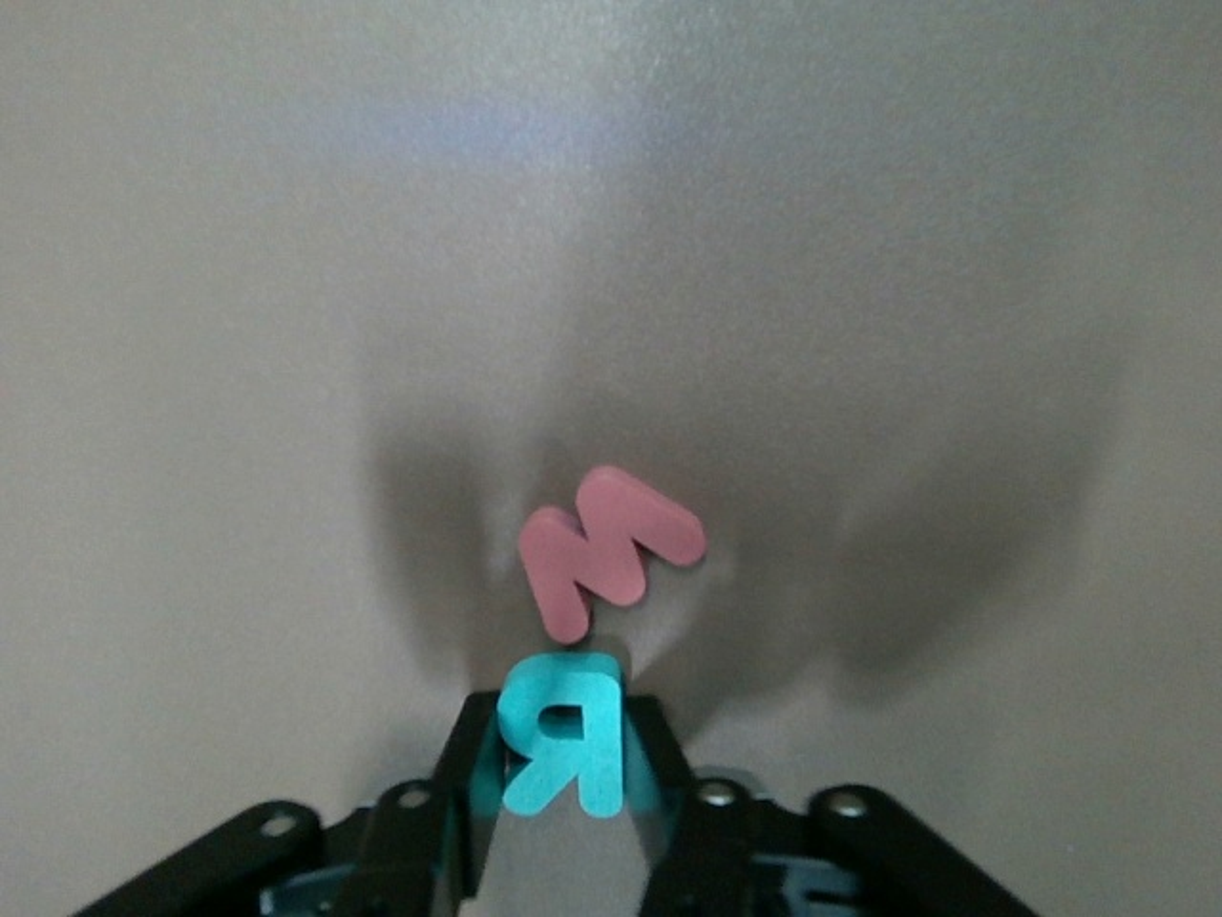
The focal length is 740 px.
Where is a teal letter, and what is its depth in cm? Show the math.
Location: (562, 698)
Edge pixels: (559, 654), (562, 789)
Span in pixels = √((562 − 559)² + (789 − 654)²) = 135 px
Real span ≈ 2.8 cm
Depth = focal length × real span / span in pixels = 740 × 2.8 / 135 = 15.3 cm
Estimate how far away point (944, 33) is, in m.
0.117
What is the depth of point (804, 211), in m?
0.126
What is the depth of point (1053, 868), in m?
0.159
